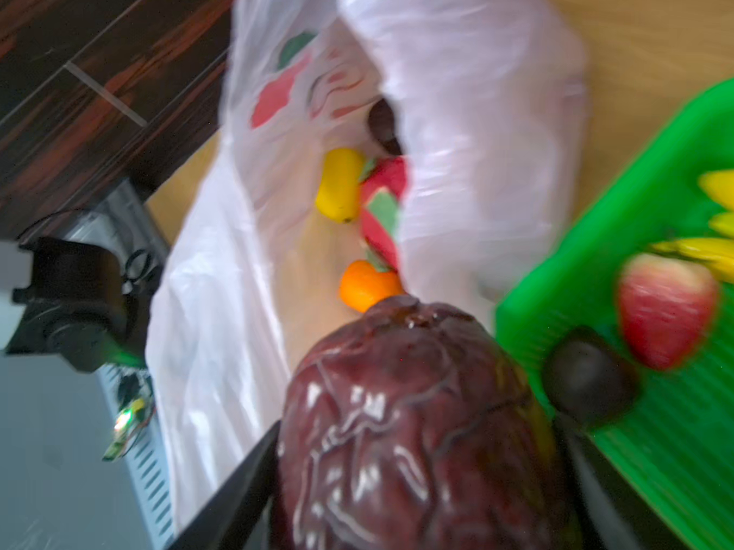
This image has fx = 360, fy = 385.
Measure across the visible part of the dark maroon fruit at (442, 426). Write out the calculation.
Physical size ≈ 5.4 cm
Opposite edges: (281, 426), (549, 426)
Size in the image = 549 − 281 = 268 px
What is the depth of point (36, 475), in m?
0.387
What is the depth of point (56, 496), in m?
0.369
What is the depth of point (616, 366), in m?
0.224
